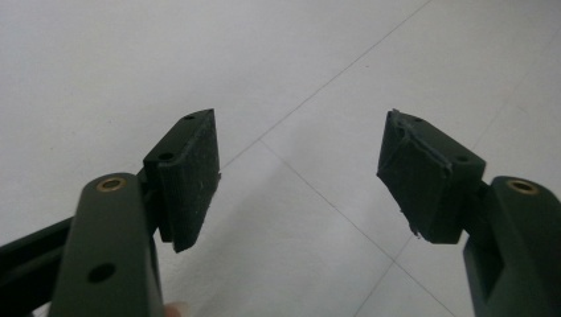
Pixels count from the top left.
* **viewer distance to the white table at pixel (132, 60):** 18.0 cm
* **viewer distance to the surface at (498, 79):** 20.1 cm
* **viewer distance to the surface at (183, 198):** 8.1 cm
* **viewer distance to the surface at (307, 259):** 13.3 cm
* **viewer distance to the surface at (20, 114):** 15.5 cm
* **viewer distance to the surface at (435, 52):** 20.9 cm
